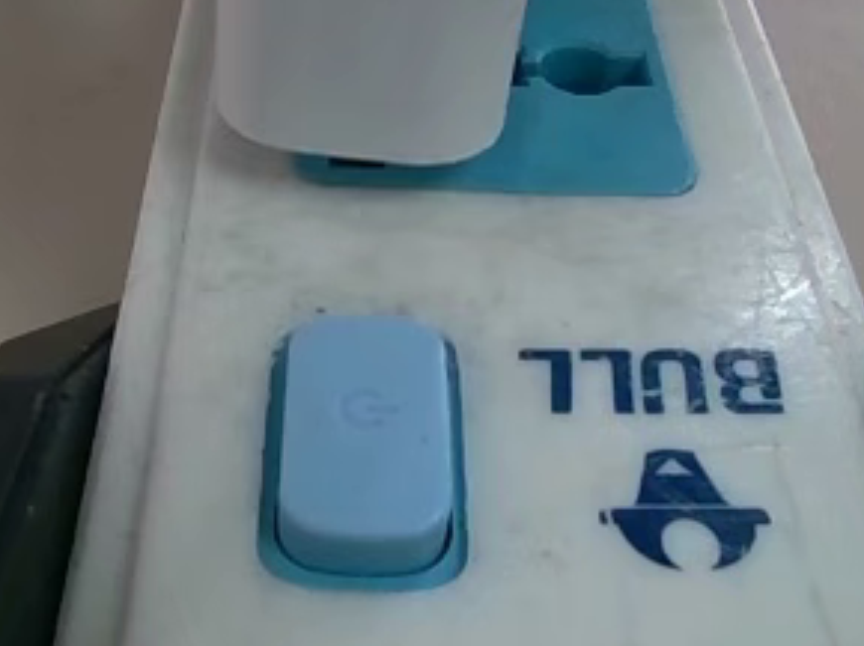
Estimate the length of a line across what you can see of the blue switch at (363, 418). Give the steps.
True size: about 1.9 cm
Edge pixels: (363, 317), (363, 587)
Apparent size = 587 - 317 = 270 px
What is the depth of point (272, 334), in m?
0.085
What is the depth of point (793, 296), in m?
0.089
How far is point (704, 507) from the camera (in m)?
0.077
